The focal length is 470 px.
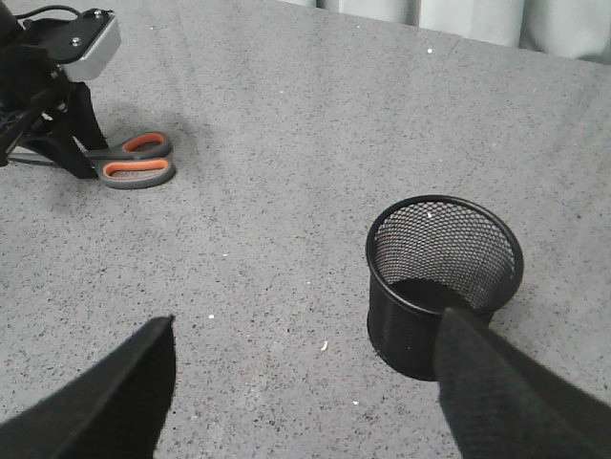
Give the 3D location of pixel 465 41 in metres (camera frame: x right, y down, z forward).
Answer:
(0.199, -0.226, 0.599)

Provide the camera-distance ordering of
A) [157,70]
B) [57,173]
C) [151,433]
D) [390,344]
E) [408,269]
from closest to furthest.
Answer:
[151,433], [390,344], [408,269], [57,173], [157,70]

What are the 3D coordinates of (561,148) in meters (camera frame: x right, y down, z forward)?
(0.246, -0.069, 0.459)

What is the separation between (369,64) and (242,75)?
15.9cm

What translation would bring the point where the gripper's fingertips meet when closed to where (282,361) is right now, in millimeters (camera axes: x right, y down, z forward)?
(-20, 69, 215)

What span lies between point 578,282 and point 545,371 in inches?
12.70

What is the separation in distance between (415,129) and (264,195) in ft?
0.582

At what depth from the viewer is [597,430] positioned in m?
0.064

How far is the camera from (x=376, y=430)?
0.299 metres

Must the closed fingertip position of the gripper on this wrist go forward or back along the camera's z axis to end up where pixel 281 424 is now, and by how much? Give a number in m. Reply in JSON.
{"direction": "forward", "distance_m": 0.187}

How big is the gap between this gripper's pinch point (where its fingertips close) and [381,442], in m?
0.212

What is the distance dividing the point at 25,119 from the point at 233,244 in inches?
7.63

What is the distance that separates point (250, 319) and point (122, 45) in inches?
18.70

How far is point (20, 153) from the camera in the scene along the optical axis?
496 mm

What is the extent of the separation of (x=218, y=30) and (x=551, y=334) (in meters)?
0.560

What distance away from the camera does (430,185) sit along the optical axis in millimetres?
437

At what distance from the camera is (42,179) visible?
47.1 centimetres

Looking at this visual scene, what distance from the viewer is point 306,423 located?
304 millimetres

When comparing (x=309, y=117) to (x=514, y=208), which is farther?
(x=309, y=117)

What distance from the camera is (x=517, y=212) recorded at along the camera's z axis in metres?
0.409

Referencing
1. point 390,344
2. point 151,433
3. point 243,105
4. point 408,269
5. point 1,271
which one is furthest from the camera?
point 243,105

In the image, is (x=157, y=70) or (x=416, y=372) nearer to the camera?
(x=416, y=372)

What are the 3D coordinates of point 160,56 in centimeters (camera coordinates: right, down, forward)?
(-19.5, -21.3, 61.9)

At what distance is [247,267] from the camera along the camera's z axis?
15.27 inches

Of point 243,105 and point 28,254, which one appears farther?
point 243,105

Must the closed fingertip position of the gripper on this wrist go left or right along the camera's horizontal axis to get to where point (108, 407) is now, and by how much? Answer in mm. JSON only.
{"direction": "left", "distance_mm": 34}

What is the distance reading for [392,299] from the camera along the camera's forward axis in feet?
0.860
